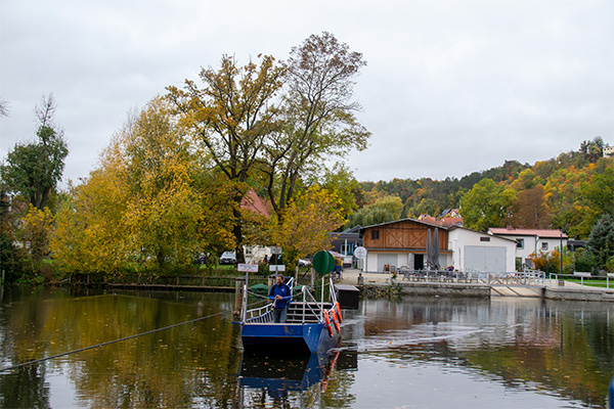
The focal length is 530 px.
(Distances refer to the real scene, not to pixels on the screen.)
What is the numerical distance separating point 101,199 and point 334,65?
18.6 meters

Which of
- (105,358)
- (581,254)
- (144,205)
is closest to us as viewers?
(105,358)

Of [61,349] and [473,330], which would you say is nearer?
[61,349]

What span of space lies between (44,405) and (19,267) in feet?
110

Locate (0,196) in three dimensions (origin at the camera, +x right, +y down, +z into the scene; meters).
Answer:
(-21.74, -0.54, 37.41)

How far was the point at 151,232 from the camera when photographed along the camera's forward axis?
3481cm

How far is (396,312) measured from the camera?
26688 mm

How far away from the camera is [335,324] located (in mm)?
16109

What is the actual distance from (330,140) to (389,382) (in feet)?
96.1

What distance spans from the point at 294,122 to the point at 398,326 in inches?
817

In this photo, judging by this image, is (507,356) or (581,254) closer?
(507,356)

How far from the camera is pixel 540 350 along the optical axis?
647 inches

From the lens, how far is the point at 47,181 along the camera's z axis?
54094 mm

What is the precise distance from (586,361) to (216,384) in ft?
34.2

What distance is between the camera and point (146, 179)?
115 ft

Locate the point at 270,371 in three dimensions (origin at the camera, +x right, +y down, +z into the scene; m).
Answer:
(-0.86, 3.96, 12.48)

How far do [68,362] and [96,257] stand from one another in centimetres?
2449

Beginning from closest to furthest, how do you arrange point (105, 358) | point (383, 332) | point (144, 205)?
point (105, 358) < point (383, 332) < point (144, 205)

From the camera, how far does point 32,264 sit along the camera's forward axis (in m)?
38.7

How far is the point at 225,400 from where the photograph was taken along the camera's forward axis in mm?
9727

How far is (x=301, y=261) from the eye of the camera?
47.9m

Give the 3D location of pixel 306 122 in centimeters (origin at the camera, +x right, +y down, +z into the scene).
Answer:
(-4, -595, 3809)

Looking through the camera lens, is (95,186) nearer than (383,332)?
No
